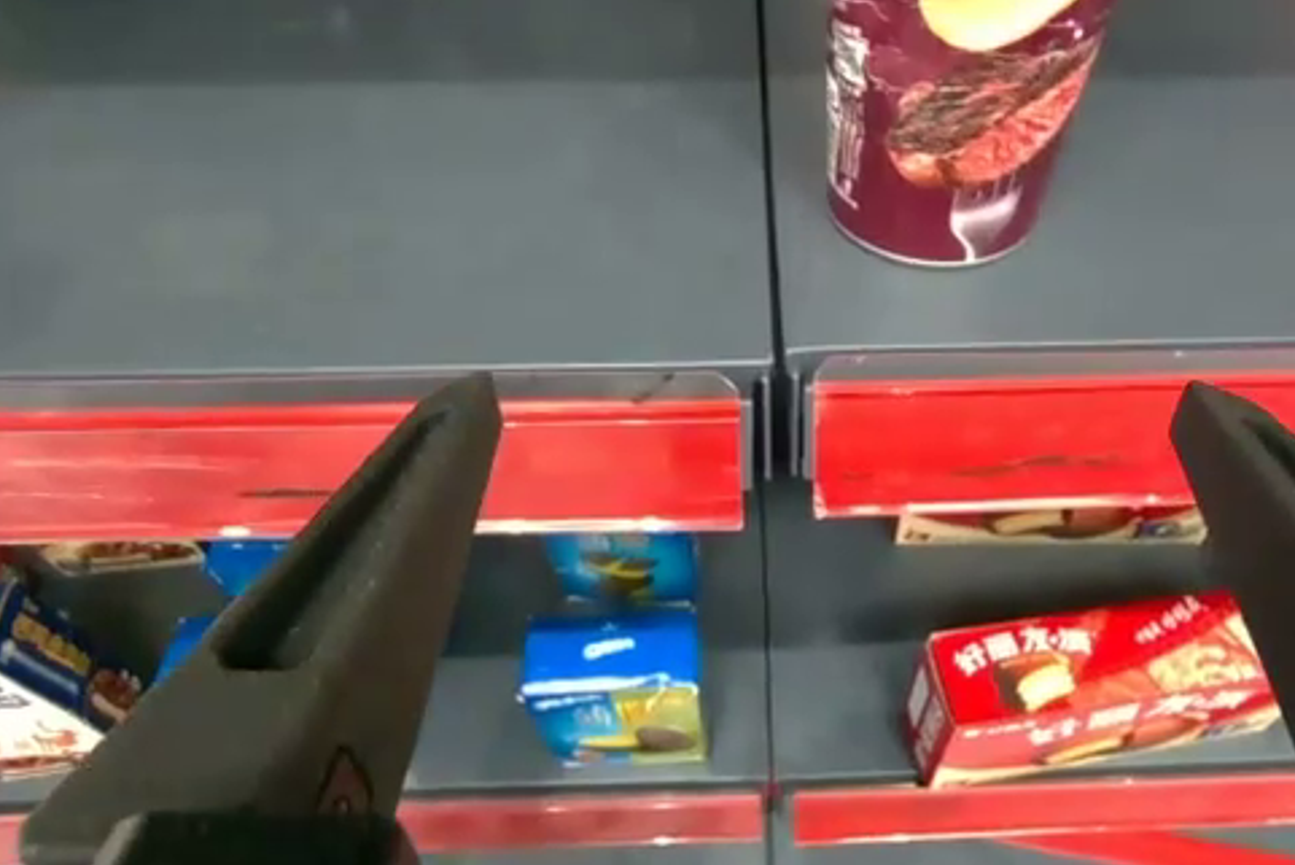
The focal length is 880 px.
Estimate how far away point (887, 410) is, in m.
0.235
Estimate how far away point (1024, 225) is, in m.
0.252
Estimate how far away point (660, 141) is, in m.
0.289
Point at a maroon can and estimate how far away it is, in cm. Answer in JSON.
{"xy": [962, 98], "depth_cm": 21.4}
